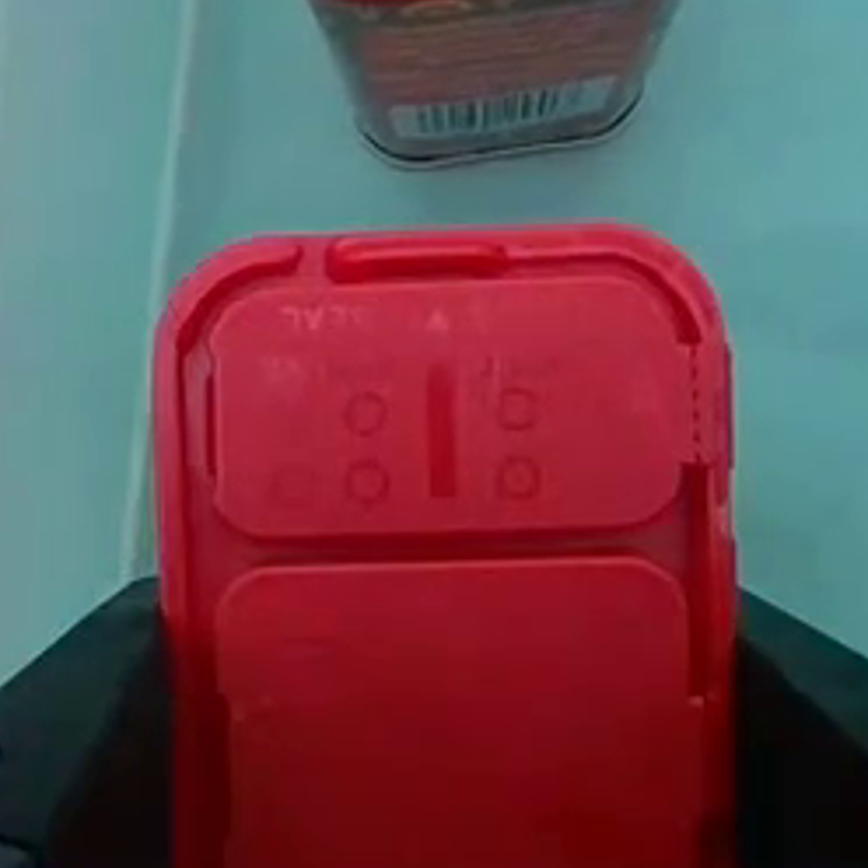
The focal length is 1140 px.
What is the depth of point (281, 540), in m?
0.093
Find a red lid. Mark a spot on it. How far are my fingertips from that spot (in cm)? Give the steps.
Where the fingertips would meet: at (455, 626), depth ≈ 10.9 cm
Red lid: at (449, 393), depth ≈ 9.2 cm
Forward = object depth − fingertip depth = 9.2 − 10.9 = -1.7 cm
Right of the fingertips ≈ -0.2 cm
Down from the fingertips ≈ -2.2 cm
Total distance = √(forward² + right² + down²) = √((-1.7)² + (-0.2)² + (-2.2)²) = 2.8 cm
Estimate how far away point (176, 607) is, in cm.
9.4
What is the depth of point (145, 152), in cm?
19.4
